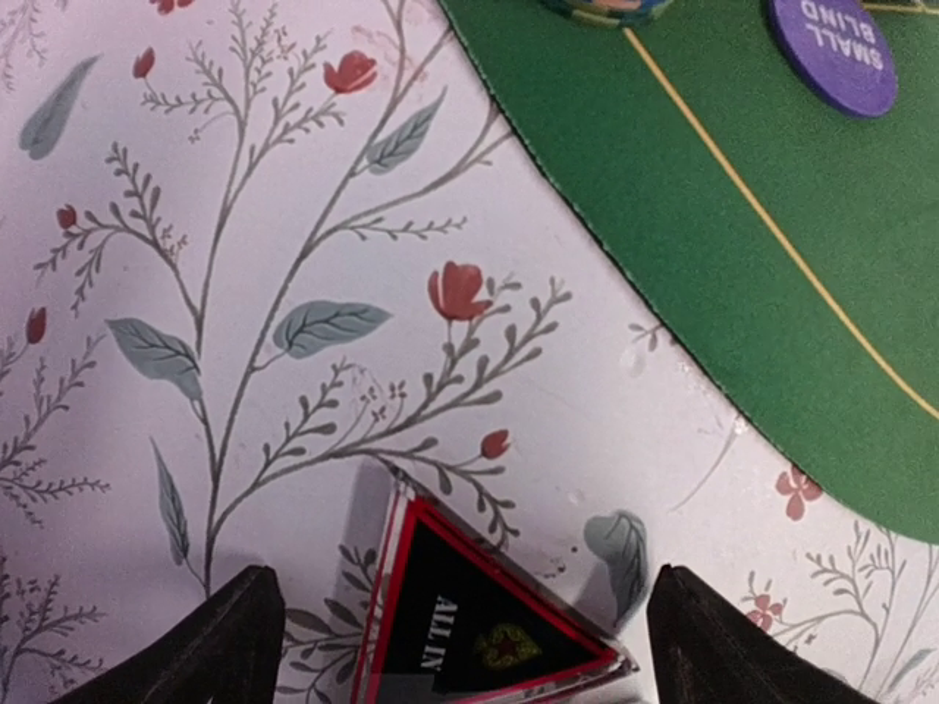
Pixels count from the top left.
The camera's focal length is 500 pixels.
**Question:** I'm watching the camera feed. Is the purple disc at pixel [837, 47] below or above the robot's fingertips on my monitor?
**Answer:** above

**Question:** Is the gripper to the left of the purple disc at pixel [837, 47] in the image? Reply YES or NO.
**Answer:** YES

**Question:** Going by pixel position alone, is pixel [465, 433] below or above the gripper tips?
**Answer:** above

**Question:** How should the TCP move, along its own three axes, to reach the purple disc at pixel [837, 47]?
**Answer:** right 0.098 m / up 0.119 m / forward 0.054 m

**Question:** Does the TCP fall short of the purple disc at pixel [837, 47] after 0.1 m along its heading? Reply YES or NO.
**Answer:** NO

